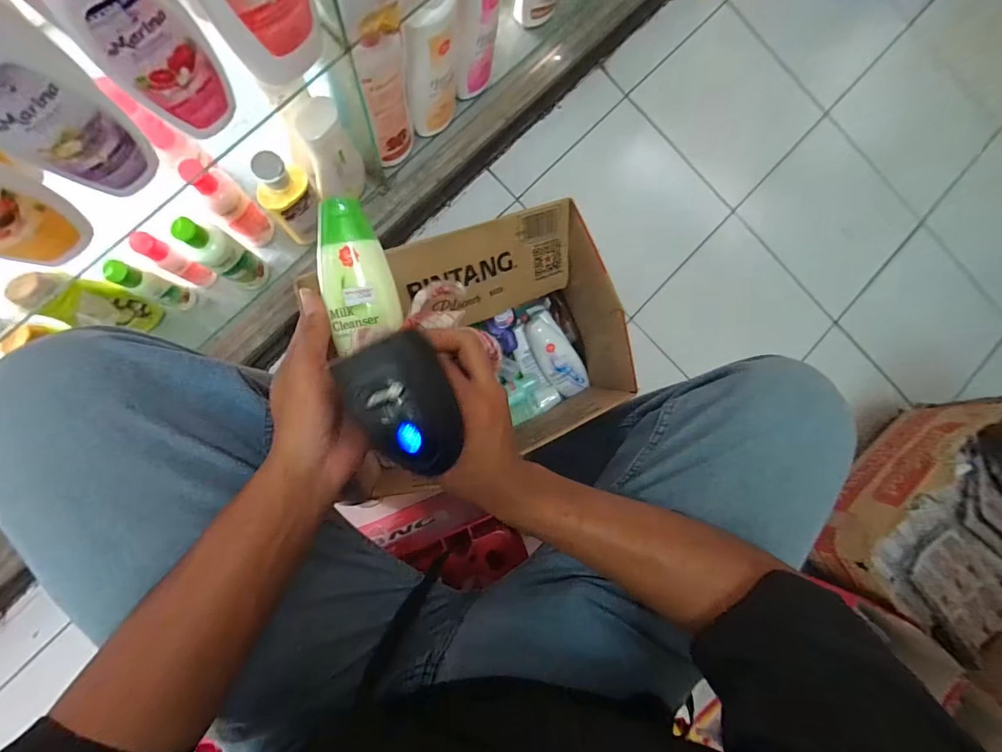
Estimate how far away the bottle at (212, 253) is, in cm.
52.8
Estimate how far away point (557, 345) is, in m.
0.585
